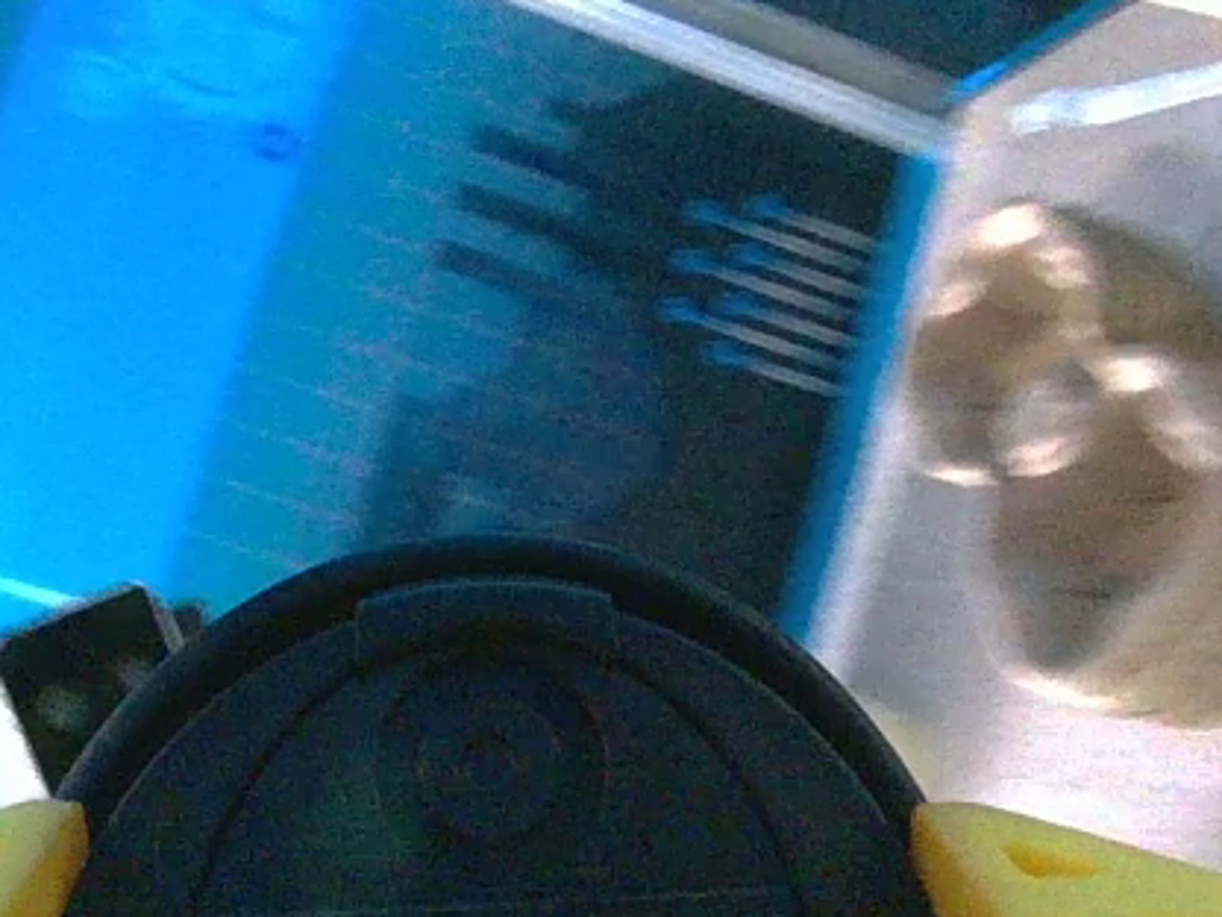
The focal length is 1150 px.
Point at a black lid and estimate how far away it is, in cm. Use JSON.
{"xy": [492, 830], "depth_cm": 8.6}
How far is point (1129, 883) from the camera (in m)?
0.074
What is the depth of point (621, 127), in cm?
81.0
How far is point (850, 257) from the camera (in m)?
0.829
